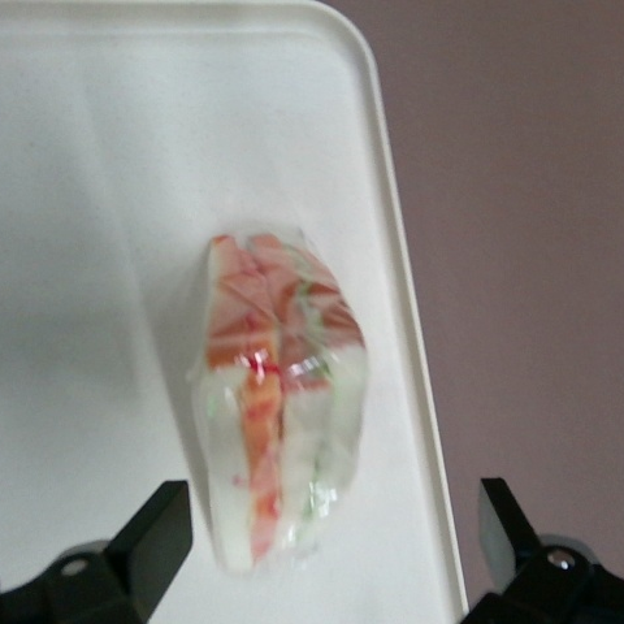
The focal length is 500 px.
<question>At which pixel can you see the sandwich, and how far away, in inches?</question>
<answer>x=276, y=391, 6.9 inches</answer>
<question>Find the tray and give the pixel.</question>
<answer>x=68, y=156</answer>
